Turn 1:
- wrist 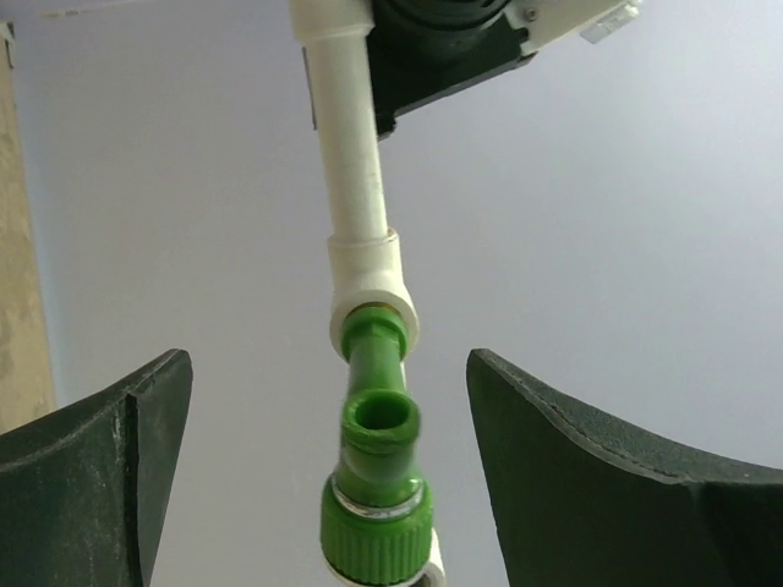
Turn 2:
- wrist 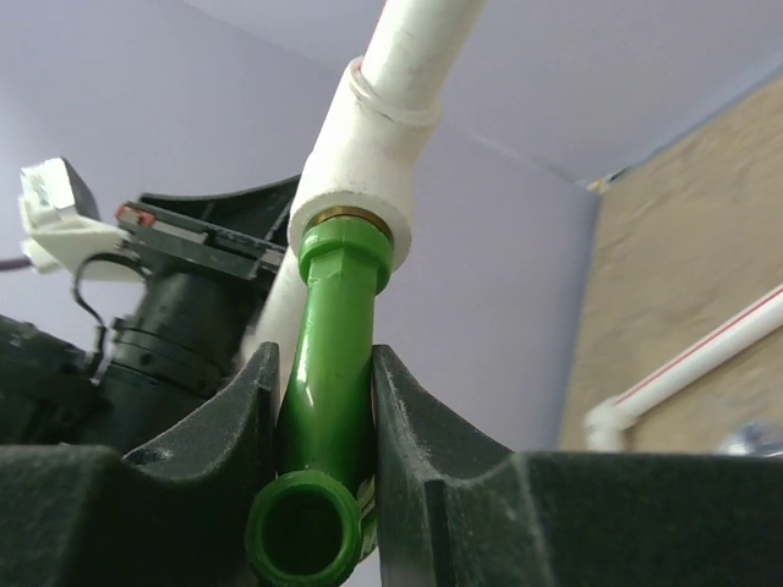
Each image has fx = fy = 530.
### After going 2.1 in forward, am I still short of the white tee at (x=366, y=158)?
No.

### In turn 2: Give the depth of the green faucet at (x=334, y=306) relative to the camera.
5.2 in.

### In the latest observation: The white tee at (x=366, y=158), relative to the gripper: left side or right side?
Right.

